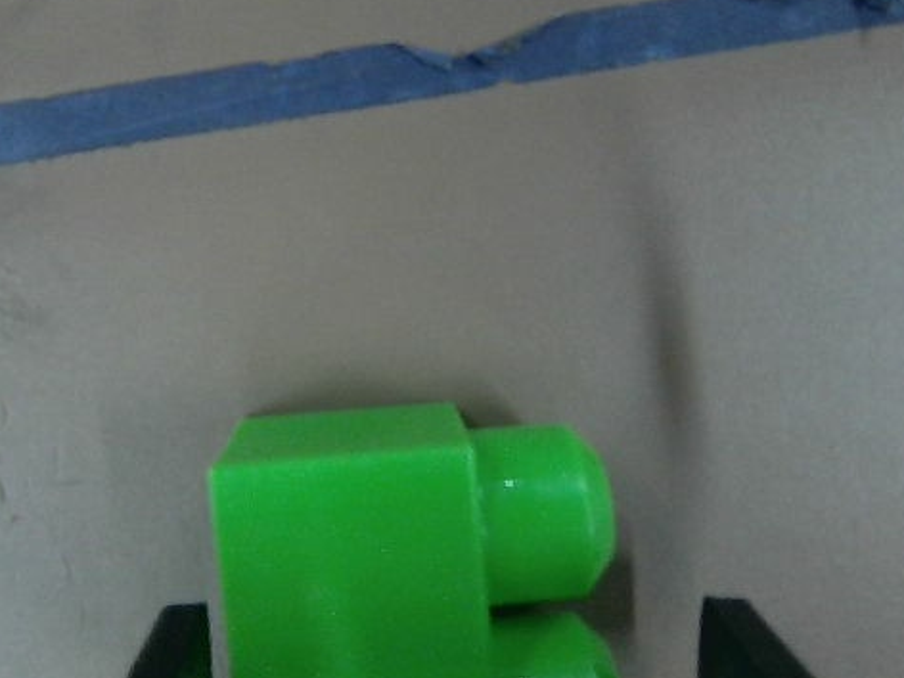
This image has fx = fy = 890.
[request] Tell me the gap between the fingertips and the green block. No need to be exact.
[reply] 2 inches
